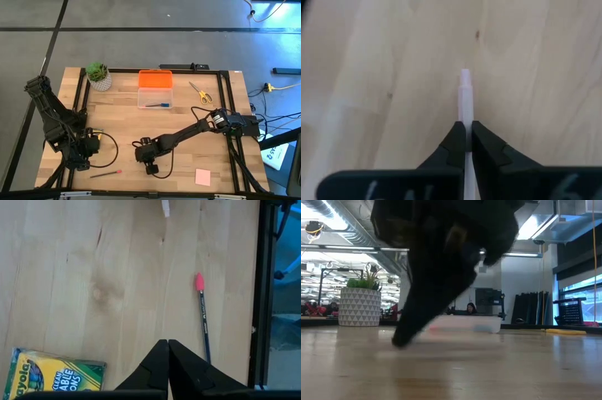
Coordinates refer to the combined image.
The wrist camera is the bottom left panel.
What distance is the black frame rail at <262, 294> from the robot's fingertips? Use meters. 0.253m
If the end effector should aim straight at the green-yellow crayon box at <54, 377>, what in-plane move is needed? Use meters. left by 0.114m, down by 0.088m
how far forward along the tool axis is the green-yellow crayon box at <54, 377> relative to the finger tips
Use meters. 0.093m
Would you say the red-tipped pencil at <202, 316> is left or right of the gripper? right
